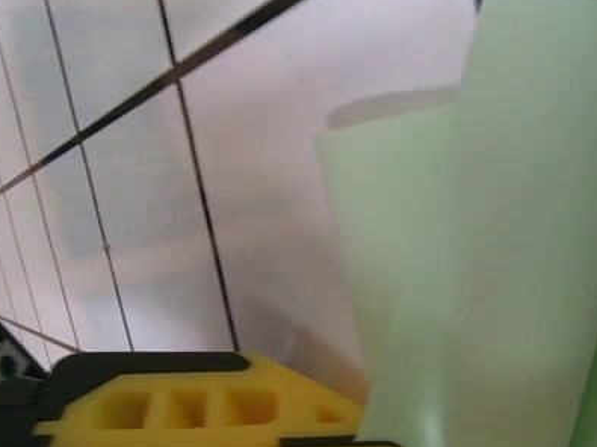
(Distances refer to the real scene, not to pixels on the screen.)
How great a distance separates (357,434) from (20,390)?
6.6cm

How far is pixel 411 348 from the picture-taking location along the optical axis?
0.090 meters

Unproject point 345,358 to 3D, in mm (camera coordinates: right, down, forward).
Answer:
(10, 29, 124)

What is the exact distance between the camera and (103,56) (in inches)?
8.12

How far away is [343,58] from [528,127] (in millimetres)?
45

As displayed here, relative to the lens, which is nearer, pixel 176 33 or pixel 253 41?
pixel 253 41

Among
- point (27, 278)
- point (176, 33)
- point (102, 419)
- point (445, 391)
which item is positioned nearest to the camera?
point (445, 391)

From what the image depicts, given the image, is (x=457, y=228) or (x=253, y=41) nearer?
(x=457, y=228)

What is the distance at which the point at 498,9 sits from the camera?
0.235 ft

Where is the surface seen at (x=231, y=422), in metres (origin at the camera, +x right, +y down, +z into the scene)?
(-0.012, 0.037, 0.111)

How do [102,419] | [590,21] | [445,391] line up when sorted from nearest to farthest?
[590,21] < [445,391] < [102,419]

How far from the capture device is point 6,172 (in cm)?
39.3

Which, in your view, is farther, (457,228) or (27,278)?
(27,278)

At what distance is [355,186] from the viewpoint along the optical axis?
0.110 meters

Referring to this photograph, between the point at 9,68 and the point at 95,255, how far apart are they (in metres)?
0.119

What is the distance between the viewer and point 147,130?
18.8 cm

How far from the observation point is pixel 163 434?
0.106 m

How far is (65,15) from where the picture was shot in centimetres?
22.9

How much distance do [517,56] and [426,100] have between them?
0.076ft

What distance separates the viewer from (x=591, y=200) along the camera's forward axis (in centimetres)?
6.6

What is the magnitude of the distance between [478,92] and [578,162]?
16 millimetres

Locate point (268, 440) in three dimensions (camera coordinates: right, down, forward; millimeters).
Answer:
(-5, 38, 103)

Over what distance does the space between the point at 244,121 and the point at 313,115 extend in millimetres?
27
